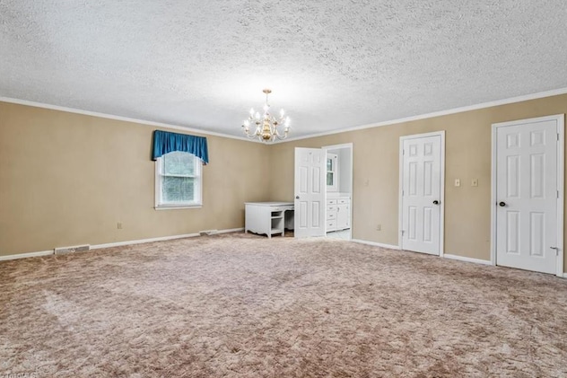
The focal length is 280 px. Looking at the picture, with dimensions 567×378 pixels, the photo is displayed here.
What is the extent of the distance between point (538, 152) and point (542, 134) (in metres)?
0.25

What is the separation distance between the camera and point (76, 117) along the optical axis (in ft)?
16.4

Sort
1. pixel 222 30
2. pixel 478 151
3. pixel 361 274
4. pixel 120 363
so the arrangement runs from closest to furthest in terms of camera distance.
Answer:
pixel 120 363 < pixel 222 30 < pixel 361 274 < pixel 478 151

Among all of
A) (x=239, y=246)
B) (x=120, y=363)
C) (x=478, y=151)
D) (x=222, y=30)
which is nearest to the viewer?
(x=120, y=363)

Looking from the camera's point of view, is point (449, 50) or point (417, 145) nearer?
point (449, 50)

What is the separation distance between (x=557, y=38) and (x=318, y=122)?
12.0ft

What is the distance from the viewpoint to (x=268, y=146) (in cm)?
811

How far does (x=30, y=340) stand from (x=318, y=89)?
3.82 metres

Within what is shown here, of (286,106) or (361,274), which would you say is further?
(286,106)

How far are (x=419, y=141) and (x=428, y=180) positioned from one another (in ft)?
2.44

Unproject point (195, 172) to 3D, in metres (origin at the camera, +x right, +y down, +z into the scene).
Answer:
(-2.06, -0.38, 6.58)

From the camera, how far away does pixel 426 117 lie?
5.04 meters

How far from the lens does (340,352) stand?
197 centimetres

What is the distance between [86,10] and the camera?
214cm

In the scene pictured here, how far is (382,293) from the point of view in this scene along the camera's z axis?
121 inches

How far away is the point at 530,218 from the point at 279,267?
11.9ft

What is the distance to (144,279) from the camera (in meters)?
3.50

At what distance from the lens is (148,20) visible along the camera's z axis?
89.4 inches

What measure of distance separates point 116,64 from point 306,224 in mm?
4782

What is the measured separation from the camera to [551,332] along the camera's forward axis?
7.41ft

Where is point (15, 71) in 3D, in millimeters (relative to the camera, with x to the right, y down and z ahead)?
(-3168, -1391, 3352)

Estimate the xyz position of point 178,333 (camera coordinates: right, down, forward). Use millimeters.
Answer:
(-818, 1132, 2212)

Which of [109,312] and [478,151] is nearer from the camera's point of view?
[109,312]
